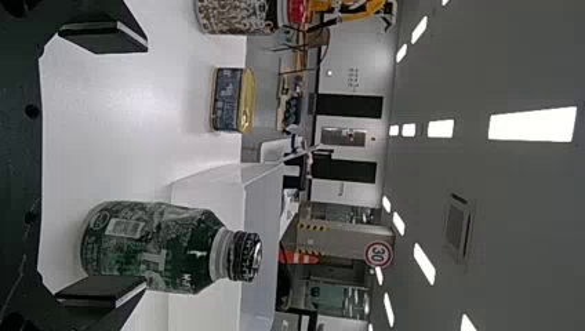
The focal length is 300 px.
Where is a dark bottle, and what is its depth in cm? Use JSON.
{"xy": [155, 244], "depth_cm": 21.8}
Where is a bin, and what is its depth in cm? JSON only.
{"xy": [207, 199], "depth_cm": 34.8}
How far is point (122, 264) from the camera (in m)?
0.218
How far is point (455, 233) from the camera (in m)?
4.191
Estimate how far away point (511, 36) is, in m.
3.288
